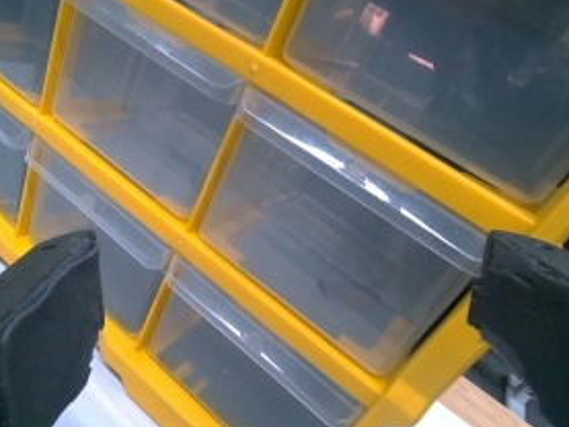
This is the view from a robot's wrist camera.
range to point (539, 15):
0.146 meters
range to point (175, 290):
0.223 meters
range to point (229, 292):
0.217 meters
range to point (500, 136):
0.159 meters
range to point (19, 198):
0.285 meters
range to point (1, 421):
0.058 meters
